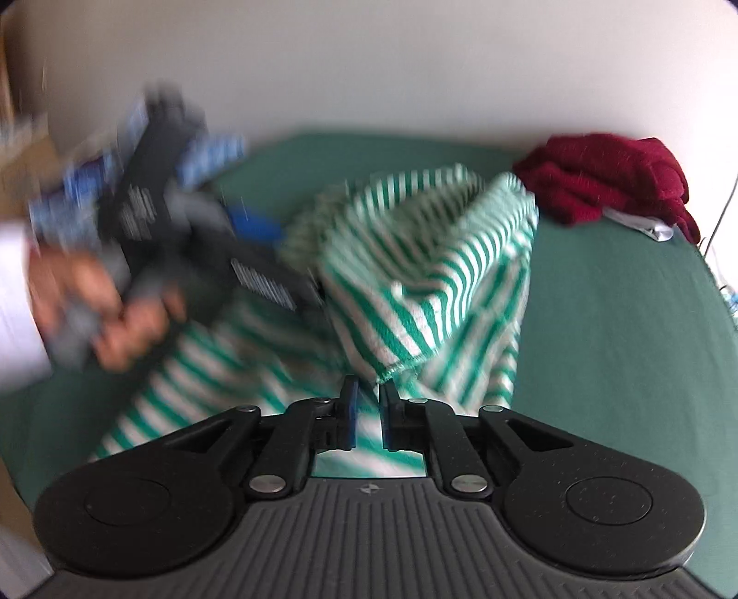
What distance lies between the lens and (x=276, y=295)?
0.626ft

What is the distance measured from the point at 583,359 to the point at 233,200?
0.413m

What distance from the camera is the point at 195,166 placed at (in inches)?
21.92

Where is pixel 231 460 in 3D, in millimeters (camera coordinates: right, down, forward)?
(-30, 33, 63)

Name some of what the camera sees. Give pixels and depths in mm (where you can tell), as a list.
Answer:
- red garment (609, 175): 345 mm
- striped garment (438, 277)

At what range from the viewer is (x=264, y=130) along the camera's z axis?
2.208ft

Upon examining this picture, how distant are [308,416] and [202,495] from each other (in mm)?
37

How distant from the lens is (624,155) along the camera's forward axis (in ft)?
1.108

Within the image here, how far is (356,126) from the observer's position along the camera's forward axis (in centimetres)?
61.2

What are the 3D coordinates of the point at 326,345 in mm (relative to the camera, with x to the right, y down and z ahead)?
(-28, 25, 203)

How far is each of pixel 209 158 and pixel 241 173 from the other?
0.194 m

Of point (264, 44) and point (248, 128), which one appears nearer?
point (264, 44)

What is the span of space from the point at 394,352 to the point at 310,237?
6.29 inches

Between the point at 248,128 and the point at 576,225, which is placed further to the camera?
the point at 248,128

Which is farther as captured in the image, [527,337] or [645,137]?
[645,137]

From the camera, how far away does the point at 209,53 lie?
0.561m

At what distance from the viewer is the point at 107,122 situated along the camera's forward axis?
2.542ft

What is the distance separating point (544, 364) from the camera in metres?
0.210
